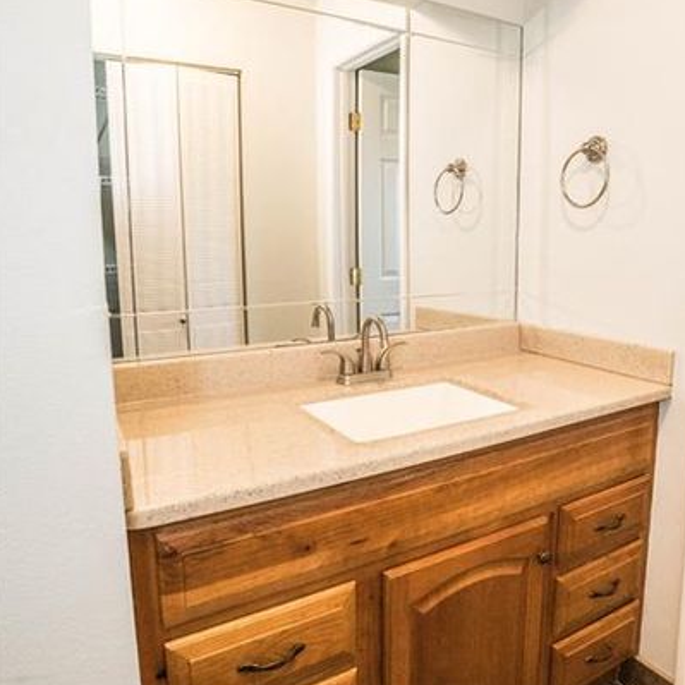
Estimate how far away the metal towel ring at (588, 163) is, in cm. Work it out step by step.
Edge pixels: (587, 138), (587, 210)
Real size: about 21.0 cm
Size in the image = 210 - 138 = 72 px
Focal length: about 540 px
Distance = focal length * real size / size in the image = 540 * 21.0 / 72 = 157.5 cm
